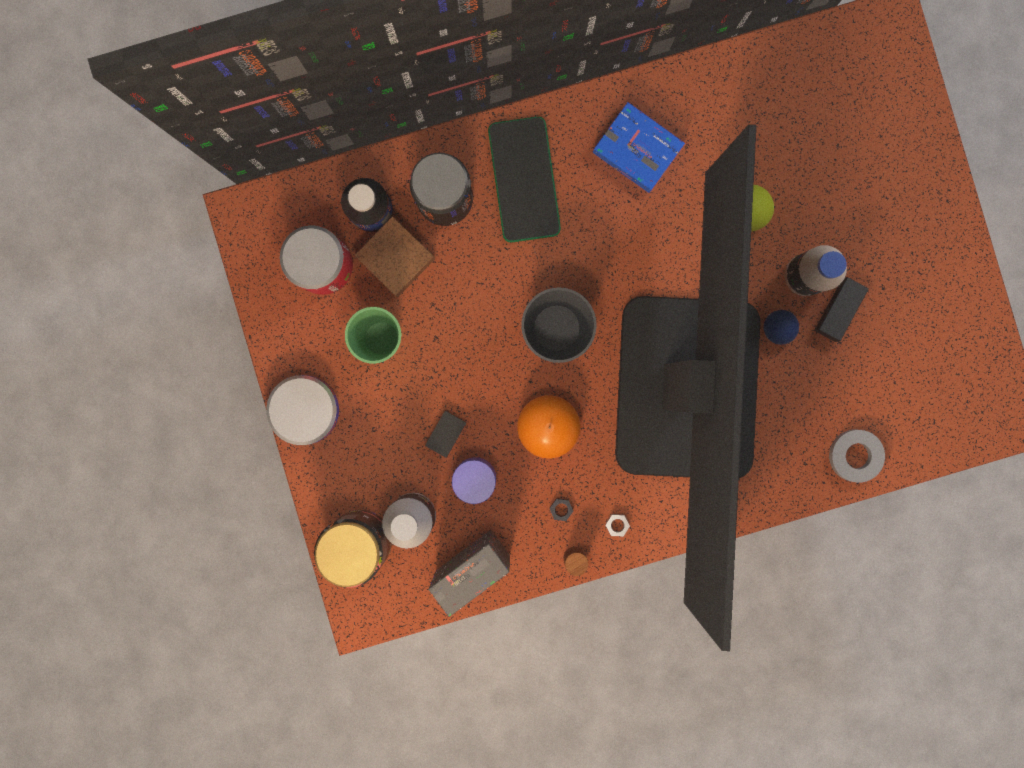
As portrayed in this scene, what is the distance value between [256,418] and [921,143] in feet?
4.190

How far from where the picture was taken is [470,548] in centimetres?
174.0

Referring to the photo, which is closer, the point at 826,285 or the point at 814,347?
the point at 826,285

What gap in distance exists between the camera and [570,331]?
1.791 meters

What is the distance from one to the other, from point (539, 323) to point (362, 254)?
0.232m

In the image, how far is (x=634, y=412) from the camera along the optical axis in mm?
1785

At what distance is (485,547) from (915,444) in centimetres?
56.5

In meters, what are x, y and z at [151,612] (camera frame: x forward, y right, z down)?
(2.563, -0.635, 0.403)

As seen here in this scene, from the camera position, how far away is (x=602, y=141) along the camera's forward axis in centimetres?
176.8

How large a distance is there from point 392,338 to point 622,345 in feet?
0.928

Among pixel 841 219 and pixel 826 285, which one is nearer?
pixel 826 285

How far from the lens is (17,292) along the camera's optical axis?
2.565 m

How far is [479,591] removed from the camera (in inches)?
63.96

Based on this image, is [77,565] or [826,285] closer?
[826,285]

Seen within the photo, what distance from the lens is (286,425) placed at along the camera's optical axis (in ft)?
5.774

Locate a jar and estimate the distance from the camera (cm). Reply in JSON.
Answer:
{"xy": [441, 189], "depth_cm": 164.6}

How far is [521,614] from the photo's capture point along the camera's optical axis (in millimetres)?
2563

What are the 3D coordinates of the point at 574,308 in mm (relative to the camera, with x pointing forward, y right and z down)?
(1769, 76, -92)
